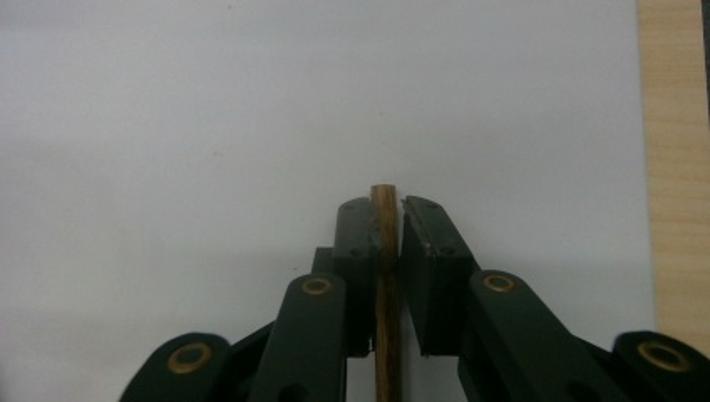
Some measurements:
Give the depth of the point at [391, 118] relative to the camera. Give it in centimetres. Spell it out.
Twelve centimetres
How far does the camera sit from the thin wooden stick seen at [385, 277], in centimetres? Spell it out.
Nine centimetres
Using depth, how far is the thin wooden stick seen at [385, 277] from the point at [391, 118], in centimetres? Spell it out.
Five centimetres
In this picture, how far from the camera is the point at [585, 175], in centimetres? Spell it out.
Eleven centimetres
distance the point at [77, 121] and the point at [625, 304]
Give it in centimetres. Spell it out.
Nineteen centimetres
